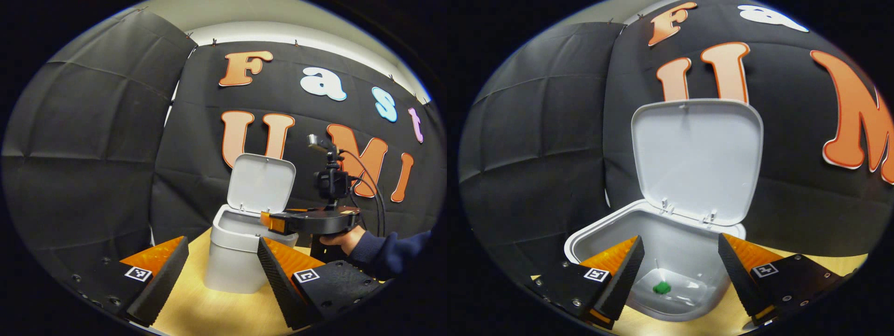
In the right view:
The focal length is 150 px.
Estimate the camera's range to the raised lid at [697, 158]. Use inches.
Approximately 7.7 in.

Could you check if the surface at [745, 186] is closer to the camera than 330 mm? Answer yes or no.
yes

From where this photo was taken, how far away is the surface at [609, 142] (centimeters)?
Around 61.5 cm.

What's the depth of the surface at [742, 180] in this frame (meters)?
Looks like 0.174 m.

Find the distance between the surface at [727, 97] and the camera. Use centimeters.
Roughly 29.4 cm.

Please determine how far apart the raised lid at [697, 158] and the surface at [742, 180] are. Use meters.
Looks like 0.068 m.

